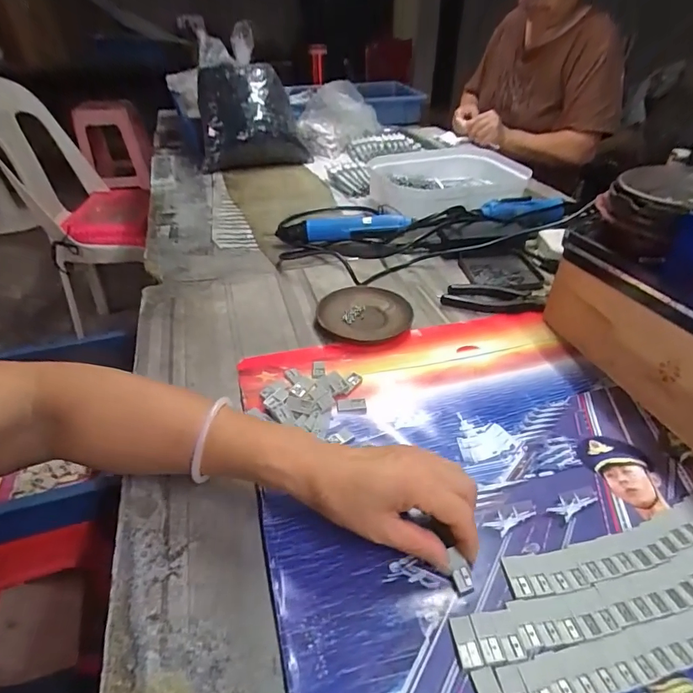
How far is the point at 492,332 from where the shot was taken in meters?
0.527

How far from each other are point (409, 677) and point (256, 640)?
95mm

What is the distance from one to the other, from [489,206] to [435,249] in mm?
147

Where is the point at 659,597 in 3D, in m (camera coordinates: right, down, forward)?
(0.213, 0.171, 0.281)

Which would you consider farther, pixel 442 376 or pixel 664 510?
pixel 442 376

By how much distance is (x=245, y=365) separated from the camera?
18.68 inches

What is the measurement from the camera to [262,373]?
46.5 cm

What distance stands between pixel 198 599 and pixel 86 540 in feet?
1.089

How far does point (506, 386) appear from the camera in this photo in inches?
17.73

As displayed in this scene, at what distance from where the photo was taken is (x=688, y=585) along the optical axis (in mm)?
288

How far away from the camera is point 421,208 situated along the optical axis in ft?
2.434

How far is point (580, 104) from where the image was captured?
3.473 ft

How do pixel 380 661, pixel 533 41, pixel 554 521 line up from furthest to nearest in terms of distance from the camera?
pixel 533 41, pixel 554 521, pixel 380 661

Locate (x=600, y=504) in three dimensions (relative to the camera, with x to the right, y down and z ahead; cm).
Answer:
(20.8, 12.9, 34.2)

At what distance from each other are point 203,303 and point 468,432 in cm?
37.2

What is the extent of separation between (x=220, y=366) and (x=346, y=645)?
310 mm

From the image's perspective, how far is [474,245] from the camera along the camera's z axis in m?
0.667

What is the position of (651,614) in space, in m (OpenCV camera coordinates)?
(0.202, 0.177, 0.272)

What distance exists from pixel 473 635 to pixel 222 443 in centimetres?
20.7

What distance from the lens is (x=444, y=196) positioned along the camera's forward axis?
2.361 ft

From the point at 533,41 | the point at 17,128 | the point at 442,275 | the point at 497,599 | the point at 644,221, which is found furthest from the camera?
the point at 17,128

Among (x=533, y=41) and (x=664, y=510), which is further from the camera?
(x=533, y=41)

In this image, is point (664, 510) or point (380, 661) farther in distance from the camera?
point (664, 510)
